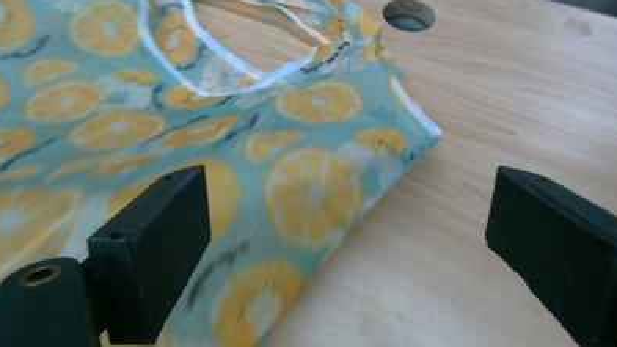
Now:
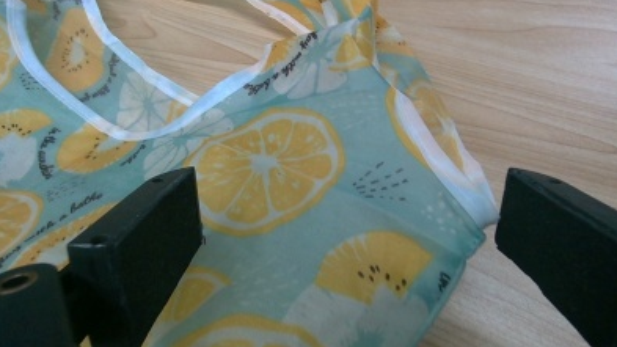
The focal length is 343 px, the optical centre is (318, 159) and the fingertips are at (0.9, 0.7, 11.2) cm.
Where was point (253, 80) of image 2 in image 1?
[306, 66]
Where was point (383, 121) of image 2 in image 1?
[385, 89]
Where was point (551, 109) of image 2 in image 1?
[477, 107]
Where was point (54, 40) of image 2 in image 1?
[155, 31]
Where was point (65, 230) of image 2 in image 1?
[184, 133]
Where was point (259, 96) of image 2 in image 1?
[311, 74]
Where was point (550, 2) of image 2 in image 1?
[483, 50]
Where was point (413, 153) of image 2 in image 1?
[401, 104]
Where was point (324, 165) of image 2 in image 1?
[353, 105]
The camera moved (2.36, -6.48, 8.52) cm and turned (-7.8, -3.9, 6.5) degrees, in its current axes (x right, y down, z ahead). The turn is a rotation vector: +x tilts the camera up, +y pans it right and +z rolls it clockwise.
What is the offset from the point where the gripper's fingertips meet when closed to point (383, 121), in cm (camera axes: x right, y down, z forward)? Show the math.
Same point in image 1: (385, 89)
Lens distortion: small
Without the rotation = (385, 89) rotated by (7.8, 3.9, -6.5) degrees = (401, 28)
Disparity in y = 28 - 121 = -93 px
Pixels from centre = 28 - 159 = -131 px
Depth = (focal length * move down - pixels from centre * move ahead) / disparity = (343 * (-6.48) - (-131) * 8.52) / (-93) = (-2222.64 - (-1116.12)) / (-93) = -1106.52 / (-93) = 11.9 cm
Right of the camera = (x - centre x) * depth / focal length = (383 - 318) * 11.9 / 343 = 2.3 cm
Down from the camera = (y - centre y) * depth / focal length = (121 - 159) * 11.9 / 343 = -1.3 cm
From the fingertips = (right, down, depth) - fingertips = (2.3, -1.3, 11.9) - (0.9, 0.7, 11.2) = (1.4, -2.0, 0.7) cm
Would closing now pinch that exact spot? maybe
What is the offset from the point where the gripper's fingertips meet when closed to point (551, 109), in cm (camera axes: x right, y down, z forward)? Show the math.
Same point in image 1: (477, 107)
Lens distortion: small
Without the rotation = (477, 107) rotated by (7.8, 3.9, -6.5) degrees = (502, 35)
Disparity in y = 35 - 109 = -74 px
Pixels from centre = 35 - 159 = -124 px
Depth = (focal length * move down - pixels from centre * move ahead) / disparity = (343 * (-6.48) - (-124) * 8.52) / (-74) = (-2222.64 - (-1056.48)) / (-74) = -1166.16 / (-74) = 15.8 cm
Right of the camera = (x - centre x) * depth / focal length = (551 - 318) * 15.8 / 343 = 10.7 cm
Down from the camera = (y - centre y) * depth / focal length = (109 - 159) * 15.8 / 343 = -2.3 cm
From the fingertips = (right, down, depth) - fingertips = (10.7, -2.3, 15.8) - (0.9, 0.7, 11.2) = (9.8, -3.0, 4.6) cm
Would closing now pinch that exact spot? no
